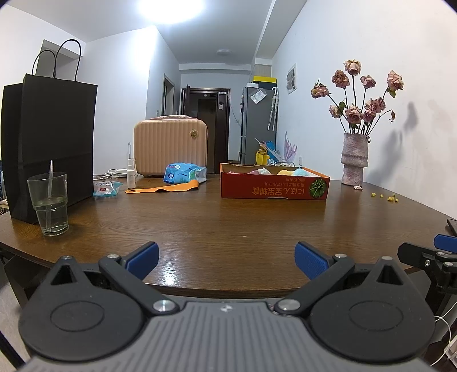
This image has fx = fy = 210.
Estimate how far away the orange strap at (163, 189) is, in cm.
66.1
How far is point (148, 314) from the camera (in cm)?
5.5
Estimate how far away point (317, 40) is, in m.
1.493
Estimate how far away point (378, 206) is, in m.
0.551
